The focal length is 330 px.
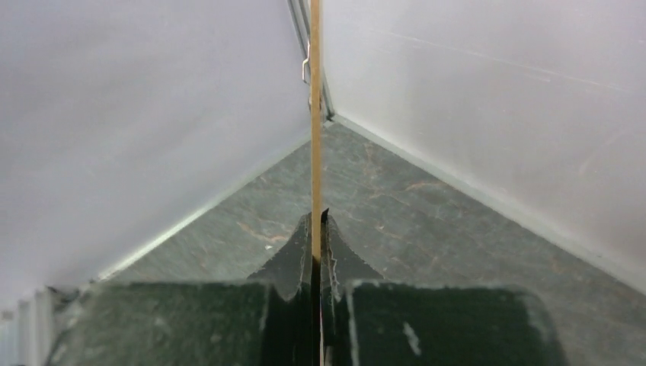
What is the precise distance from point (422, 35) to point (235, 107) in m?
0.410

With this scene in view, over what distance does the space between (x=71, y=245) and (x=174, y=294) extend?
797mm

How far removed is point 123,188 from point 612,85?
30.73 inches

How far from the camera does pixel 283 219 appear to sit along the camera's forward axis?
637 mm

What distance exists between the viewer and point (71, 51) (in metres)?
0.509

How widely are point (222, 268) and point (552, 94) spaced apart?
563mm

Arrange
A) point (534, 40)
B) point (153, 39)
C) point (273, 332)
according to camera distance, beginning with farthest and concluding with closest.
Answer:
1. point (153, 39)
2. point (534, 40)
3. point (273, 332)

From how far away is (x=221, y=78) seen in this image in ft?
2.193

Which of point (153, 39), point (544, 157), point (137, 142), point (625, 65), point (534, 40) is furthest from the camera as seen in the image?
point (137, 142)

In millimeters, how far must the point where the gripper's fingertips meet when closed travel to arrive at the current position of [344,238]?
432

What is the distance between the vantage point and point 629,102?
13.45 inches

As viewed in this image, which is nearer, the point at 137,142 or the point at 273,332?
the point at 273,332

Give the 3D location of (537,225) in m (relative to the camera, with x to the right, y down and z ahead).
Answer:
(0.336, 0.064, 0.508)

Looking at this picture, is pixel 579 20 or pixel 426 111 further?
pixel 426 111

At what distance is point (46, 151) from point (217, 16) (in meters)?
0.378

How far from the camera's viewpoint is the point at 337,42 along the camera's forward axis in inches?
26.79

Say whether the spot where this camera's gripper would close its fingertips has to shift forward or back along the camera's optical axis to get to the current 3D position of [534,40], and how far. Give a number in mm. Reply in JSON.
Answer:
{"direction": "forward", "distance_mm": 229}

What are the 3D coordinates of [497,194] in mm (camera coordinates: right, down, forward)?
(297, 17, 551)

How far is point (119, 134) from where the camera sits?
1.987ft

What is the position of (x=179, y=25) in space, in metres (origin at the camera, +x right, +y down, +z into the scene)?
(-0.251, -0.281, 0.579)

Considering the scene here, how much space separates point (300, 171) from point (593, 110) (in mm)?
500

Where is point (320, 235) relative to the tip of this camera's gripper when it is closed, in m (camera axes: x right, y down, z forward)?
(0.001, 0.001, -0.036)

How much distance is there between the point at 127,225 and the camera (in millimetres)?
703

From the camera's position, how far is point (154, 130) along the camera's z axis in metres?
0.640

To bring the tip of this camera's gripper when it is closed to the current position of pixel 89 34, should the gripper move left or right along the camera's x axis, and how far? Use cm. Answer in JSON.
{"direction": "left", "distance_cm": 36.2}

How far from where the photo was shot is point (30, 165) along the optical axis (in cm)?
54.6

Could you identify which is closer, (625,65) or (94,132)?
(625,65)
